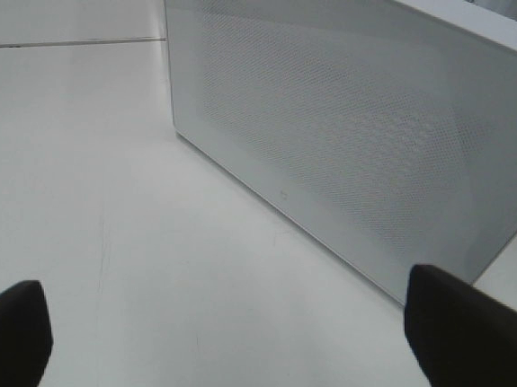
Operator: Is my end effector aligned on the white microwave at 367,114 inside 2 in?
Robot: No
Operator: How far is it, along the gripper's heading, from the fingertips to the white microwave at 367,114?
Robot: 0.215 m or so.
